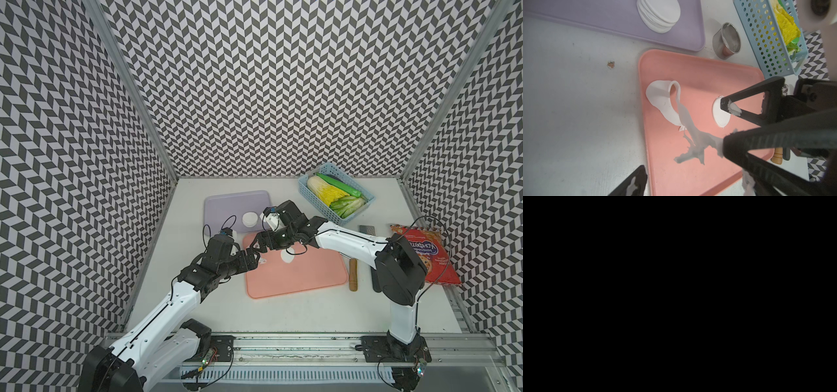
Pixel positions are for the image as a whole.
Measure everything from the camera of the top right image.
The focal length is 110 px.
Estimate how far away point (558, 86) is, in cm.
14.3
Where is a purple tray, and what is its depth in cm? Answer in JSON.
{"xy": [591, 22], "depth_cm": 16.8}
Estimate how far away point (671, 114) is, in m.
0.21
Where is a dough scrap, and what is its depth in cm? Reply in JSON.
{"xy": [659, 100], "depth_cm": 20.3}
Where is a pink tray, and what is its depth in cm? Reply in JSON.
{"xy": [692, 76], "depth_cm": 25.1}
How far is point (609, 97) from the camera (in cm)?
16.9
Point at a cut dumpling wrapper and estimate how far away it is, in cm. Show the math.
Position in the image: (720, 118)
Endpoints: (715, 99), (725, 125)
Apparent span = sqrt((725 - 715)^2 + (125 - 99)^2) = 28 px
Physical span: about 6.7 cm
Distance from the camera = focal length * physical span / apparent span = 110 * 6.7 / 28 = 26.3 cm
